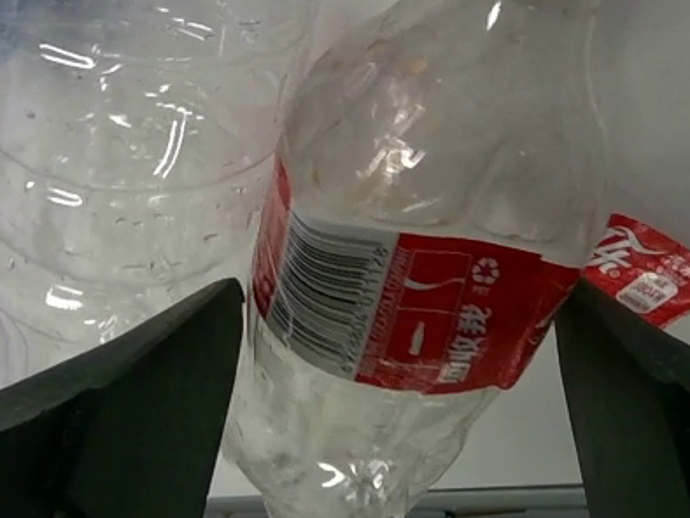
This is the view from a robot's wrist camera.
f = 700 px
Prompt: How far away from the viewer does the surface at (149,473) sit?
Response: Somewhere near 10.5 centimetres.

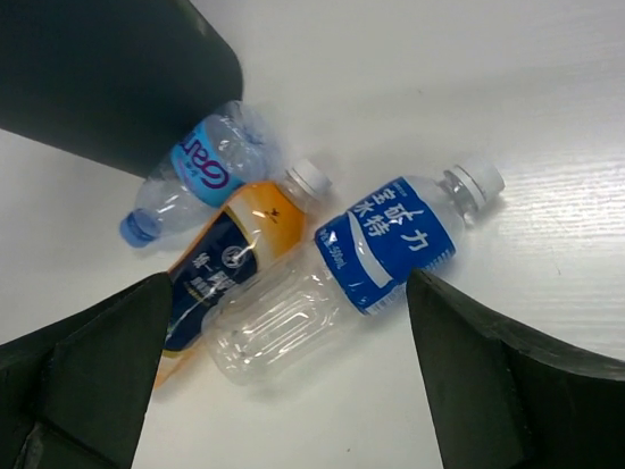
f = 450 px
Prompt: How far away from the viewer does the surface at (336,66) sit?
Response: Somewhere near 37.2 centimetres.

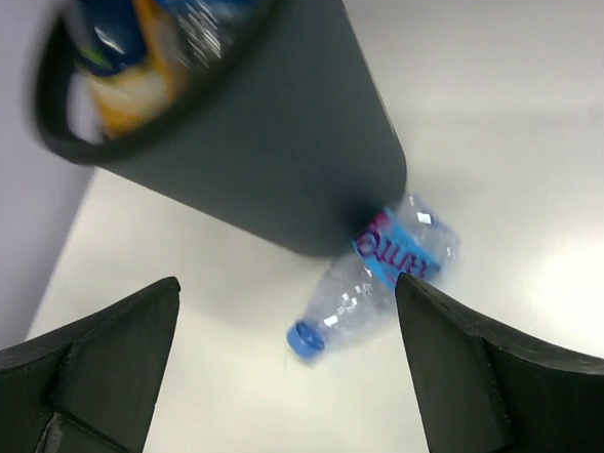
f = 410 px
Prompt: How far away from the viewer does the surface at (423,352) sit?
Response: Somewhere near 11.9 centimetres.

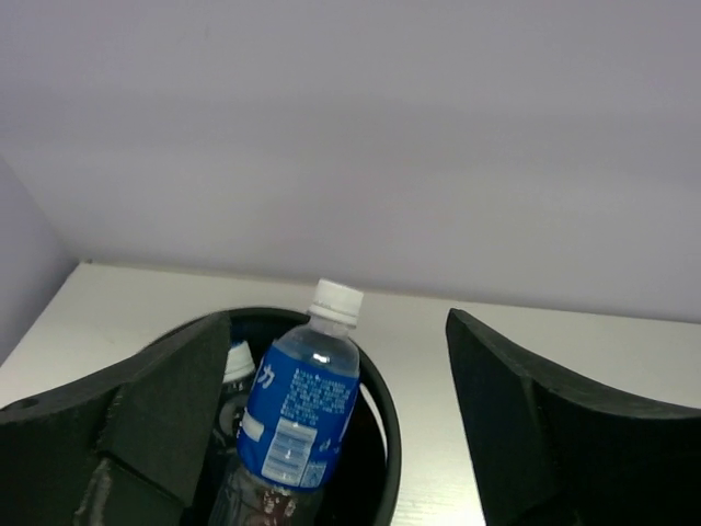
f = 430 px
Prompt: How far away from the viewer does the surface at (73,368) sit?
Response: Somewhere near 56.9 centimetres.

